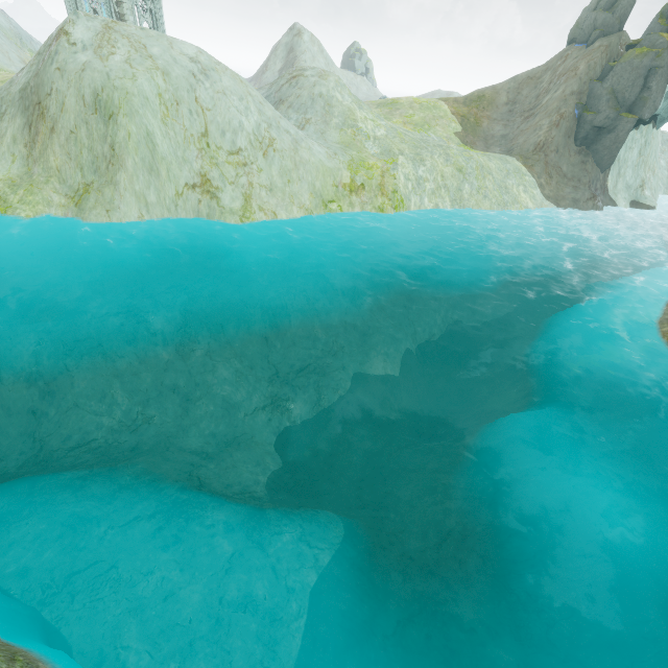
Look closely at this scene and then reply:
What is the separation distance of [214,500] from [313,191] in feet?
67.0

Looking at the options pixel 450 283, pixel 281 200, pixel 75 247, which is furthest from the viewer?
pixel 450 283

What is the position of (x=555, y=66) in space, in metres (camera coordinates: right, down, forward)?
(25.73, -31.06, 38.75)

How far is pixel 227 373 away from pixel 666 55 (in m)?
48.6

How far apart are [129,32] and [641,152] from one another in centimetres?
5070

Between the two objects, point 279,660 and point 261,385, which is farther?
point 261,385

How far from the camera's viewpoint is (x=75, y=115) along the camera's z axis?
1750cm

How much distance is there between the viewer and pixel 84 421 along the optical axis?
15164mm

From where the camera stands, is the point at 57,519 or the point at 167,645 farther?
the point at 57,519

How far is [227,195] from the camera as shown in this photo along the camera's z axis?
2067cm

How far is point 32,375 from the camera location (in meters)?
14.8

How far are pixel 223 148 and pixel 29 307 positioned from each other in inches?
536

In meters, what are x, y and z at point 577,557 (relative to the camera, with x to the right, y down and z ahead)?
(6.91, 6.35, 9.47)

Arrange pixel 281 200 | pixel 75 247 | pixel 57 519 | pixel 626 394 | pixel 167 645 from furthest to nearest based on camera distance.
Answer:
pixel 281 200 → pixel 75 247 → pixel 626 394 → pixel 57 519 → pixel 167 645

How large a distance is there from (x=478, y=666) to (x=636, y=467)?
7829 mm

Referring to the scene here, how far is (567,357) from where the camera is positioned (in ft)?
59.4

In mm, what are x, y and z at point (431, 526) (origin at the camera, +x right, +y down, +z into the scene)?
(3616, 7135, 12375)

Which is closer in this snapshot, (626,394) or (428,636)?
(428,636)

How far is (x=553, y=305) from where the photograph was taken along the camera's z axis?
29.6 metres

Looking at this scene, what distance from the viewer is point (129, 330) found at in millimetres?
16500

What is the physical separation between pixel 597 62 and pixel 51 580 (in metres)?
55.0

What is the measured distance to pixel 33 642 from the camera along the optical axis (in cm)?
595

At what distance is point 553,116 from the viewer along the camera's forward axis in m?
35.6
